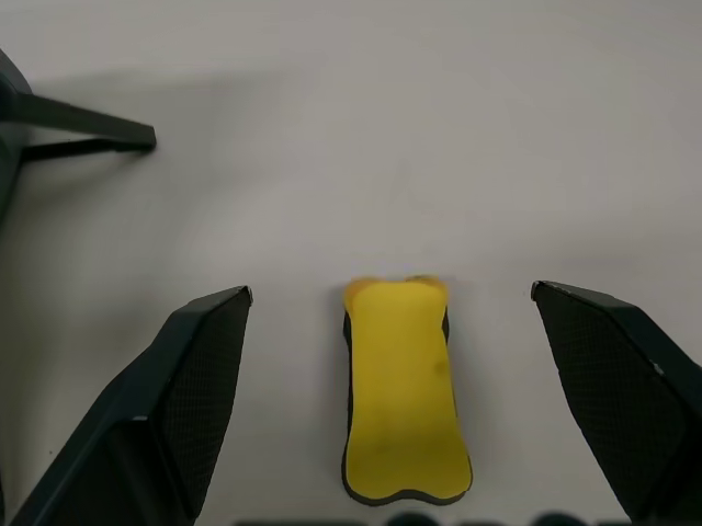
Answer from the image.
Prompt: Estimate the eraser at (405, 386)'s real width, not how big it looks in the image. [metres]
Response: I'd say 0.032 metres.

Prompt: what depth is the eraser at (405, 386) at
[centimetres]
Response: It's roughly 13.4 centimetres from the lens.

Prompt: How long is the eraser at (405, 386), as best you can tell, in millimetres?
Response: Roughly 68 millimetres at its longest.

